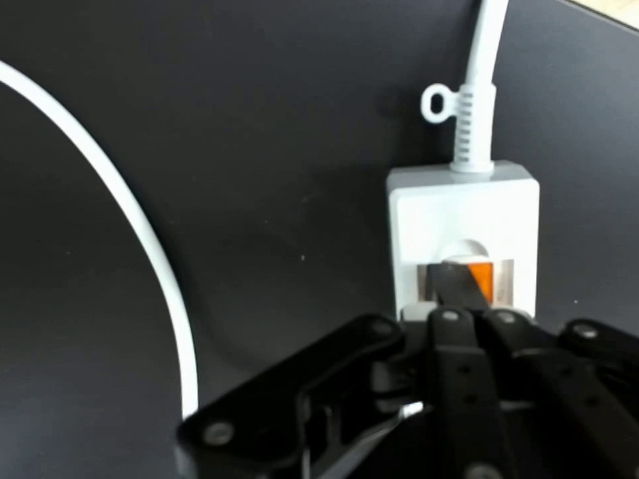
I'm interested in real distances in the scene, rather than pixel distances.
Query: Next, the distance between the point at (430, 331) and the point at (528, 209). Roughly is fine.
Result: Just about 0.07 metres.
Query: Please tell me the depth of the point at (511, 70) as seen from the camera. Roughly is fine.
Result: I'd estimate 0.18 metres.
Query: How far does the camera sit from the point at (77, 368)? Roughly is fine.
Result: I'd estimate 0.25 metres.
Query: Between the point at (511, 70) and the point at (77, 368), how far is it? Roughly is fine.
Result: Just about 0.24 metres.
Query: Can you estimate how far the point at (89, 88) is from the point at (311, 315)? Roughly is fine.
Result: It's about 0.13 metres.
